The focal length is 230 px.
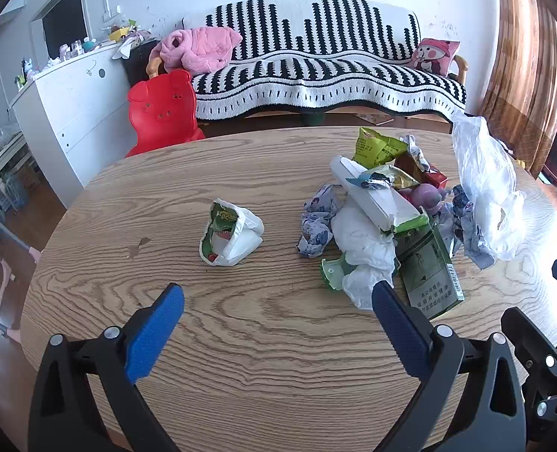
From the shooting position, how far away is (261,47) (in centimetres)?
109.2

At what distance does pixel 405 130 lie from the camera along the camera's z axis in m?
0.436

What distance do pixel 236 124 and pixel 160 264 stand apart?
90.7cm

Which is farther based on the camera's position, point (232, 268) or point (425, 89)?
point (425, 89)

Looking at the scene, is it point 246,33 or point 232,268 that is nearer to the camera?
point 232,268

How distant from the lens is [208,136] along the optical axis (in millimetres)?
1024

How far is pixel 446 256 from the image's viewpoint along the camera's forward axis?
0.561ft

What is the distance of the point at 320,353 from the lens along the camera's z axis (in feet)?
0.591

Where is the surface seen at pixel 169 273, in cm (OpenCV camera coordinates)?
(-12.9, 5.8, 24.7)

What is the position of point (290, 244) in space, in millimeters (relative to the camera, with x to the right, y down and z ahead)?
(14, 21, 264)

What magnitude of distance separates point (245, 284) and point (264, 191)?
0.146 metres

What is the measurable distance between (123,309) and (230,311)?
0.138 metres

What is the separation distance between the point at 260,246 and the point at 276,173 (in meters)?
0.142

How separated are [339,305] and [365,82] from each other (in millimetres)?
976

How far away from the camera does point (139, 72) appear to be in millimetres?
1124

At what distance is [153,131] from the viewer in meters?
0.873

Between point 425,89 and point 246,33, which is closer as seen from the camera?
point 425,89

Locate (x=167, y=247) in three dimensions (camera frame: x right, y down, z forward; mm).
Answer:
(-144, 29, 274)

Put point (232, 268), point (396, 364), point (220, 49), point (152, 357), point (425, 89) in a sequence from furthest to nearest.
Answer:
point (220, 49), point (425, 89), point (232, 268), point (396, 364), point (152, 357)

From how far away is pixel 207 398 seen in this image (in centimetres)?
15.5

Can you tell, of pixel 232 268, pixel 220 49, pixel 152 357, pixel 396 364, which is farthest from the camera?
pixel 220 49

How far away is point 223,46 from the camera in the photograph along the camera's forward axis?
985 millimetres

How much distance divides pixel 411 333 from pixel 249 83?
40.53 inches
